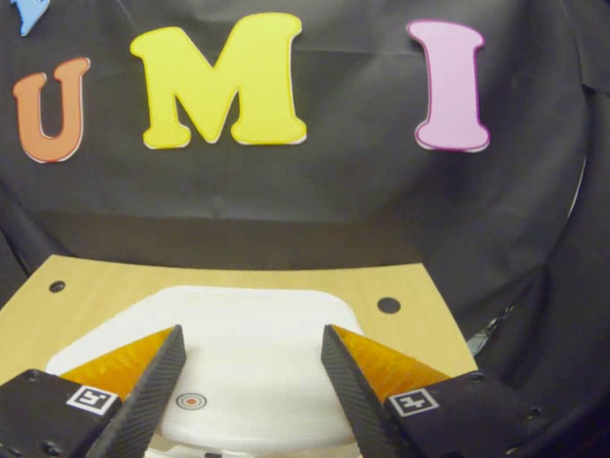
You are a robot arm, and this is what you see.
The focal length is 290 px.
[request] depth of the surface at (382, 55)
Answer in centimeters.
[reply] around 42.0 cm
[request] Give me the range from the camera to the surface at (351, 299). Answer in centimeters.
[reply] around 64.2 cm
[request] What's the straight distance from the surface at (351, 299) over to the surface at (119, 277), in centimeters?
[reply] around 60.1 cm
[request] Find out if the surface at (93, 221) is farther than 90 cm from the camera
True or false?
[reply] false
